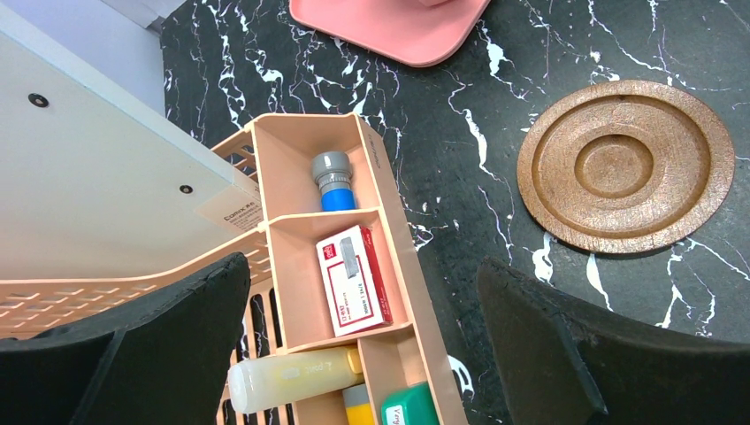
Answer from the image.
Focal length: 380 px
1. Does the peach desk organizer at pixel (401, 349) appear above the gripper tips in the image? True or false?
false
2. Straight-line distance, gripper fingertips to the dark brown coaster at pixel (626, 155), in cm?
around 18.6 cm
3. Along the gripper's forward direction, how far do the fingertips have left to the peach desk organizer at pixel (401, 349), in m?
around 0.015 m
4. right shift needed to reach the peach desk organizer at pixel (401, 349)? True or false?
true
